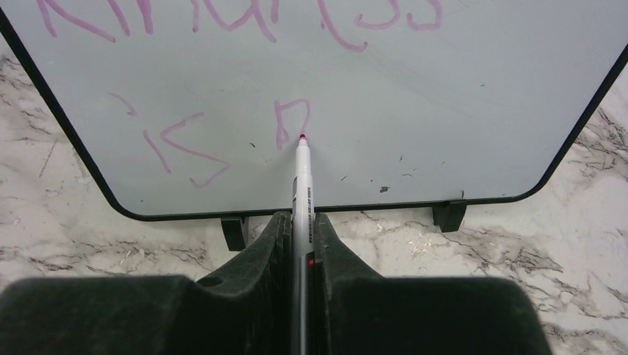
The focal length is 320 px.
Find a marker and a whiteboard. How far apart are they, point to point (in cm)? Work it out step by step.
Marker: at (301, 185), depth ≈ 15.6 cm
Whiteboard: at (435, 90), depth ≈ 17.2 cm
Difference across the image ≈ 8.7 cm
Depth difference = 17.2 - 15.6 = 1.6 cm
Distance = √(difference across the image² + depth difference²) = √(8.7² + 1.6²) = 8.8 cm
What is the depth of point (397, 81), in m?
0.168
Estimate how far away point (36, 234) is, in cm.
23.6
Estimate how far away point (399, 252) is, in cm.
25.3
